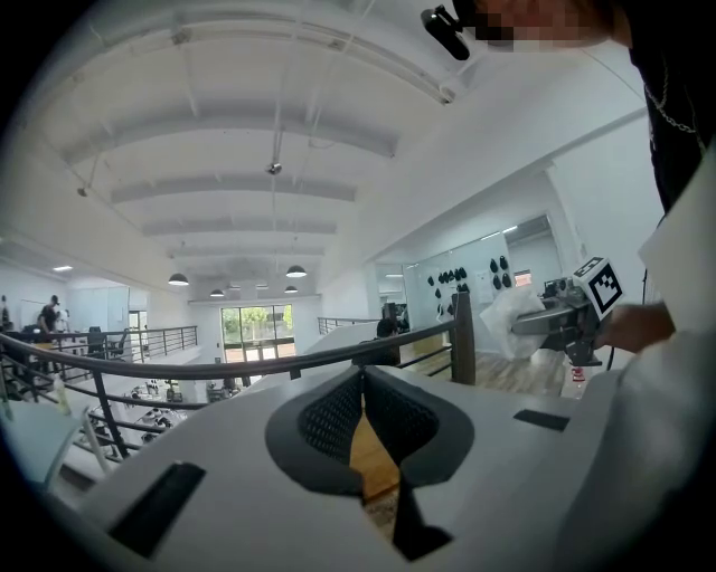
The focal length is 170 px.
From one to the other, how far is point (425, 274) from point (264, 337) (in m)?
6.068

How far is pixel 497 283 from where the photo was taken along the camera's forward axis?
259.1 cm

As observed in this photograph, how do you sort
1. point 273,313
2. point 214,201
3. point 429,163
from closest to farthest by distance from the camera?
point 429,163
point 214,201
point 273,313

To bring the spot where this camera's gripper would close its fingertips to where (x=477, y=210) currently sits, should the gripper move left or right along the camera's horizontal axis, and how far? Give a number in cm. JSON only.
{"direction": "right", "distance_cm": 142.2}

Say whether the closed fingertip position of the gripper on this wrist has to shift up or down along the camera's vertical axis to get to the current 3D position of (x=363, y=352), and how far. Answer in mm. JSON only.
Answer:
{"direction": "down", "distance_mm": 358}

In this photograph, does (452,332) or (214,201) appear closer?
(452,332)

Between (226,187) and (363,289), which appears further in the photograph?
(363,289)

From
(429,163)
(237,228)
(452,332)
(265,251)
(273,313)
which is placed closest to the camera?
(452,332)

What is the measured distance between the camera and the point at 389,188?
240.6 cm

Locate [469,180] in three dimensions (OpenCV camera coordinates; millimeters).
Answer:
(1081, -1022, 1314)

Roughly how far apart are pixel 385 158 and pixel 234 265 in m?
5.717

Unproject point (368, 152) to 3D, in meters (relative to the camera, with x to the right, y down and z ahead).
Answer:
(0.160, -2.020, 2.177)

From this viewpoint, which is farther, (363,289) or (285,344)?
(285,344)

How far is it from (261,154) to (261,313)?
543.8 cm

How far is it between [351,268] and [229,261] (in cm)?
434.1

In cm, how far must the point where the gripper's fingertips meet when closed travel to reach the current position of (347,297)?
444.3

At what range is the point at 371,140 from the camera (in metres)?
1.986

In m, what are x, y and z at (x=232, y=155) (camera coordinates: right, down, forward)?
(-1.906, -1.965, 1.824)

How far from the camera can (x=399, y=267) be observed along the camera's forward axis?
4.668m

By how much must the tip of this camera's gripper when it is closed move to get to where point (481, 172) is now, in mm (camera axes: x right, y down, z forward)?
(1139, -1102, 1079)

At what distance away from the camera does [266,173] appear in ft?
7.993

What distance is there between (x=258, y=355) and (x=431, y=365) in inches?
239.86

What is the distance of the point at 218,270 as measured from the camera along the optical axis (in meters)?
5.052

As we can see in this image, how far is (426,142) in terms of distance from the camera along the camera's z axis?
1.656 metres

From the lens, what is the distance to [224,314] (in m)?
5.491

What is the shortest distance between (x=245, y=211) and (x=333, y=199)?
6.855ft

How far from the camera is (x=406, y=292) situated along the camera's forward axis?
4262mm
